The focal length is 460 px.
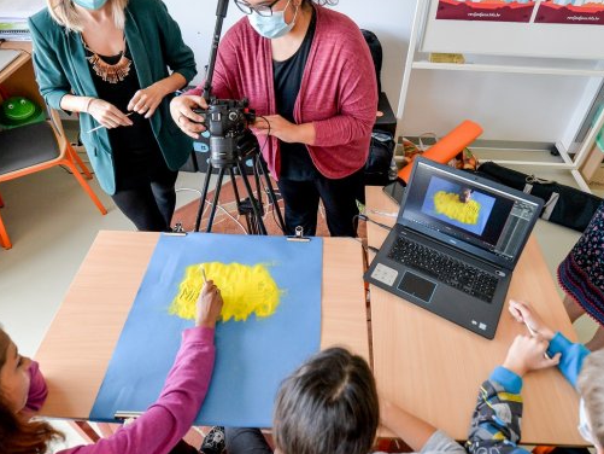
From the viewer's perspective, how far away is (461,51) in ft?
7.89

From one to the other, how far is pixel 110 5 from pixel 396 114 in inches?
72.9

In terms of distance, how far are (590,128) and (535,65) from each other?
0.61 m

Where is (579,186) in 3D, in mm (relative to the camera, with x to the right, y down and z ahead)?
(1786, -261, 2799)

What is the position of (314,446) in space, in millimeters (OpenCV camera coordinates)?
(24, 362, 795)

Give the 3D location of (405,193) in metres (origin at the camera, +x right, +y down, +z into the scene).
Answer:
(0.31, -0.10, 1.35)

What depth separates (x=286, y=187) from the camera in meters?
1.74

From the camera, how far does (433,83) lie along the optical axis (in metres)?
2.84

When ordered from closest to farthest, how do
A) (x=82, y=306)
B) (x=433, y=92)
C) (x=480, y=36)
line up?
(x=82, y=306) → (x=480, y=36) → (x=433, y=92)

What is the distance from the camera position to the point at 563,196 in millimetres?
2552

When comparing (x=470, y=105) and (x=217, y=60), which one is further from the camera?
(x=470, y=105)

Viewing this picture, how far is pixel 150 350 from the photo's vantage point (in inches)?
46.8

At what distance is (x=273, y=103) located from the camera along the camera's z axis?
1.40m

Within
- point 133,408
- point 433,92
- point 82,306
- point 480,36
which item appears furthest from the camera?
point 433,92

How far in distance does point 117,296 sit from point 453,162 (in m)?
2.06

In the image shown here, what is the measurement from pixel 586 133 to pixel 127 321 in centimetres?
306

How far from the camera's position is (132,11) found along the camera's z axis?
148 centimetres

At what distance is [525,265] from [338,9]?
6.11 ft

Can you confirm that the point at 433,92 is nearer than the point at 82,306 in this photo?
No

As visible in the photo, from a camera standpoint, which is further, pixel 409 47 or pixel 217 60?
pixel 409 47

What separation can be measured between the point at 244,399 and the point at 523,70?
7.56 feet

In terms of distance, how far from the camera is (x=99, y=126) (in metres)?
1.57

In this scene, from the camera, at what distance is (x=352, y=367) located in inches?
33.4
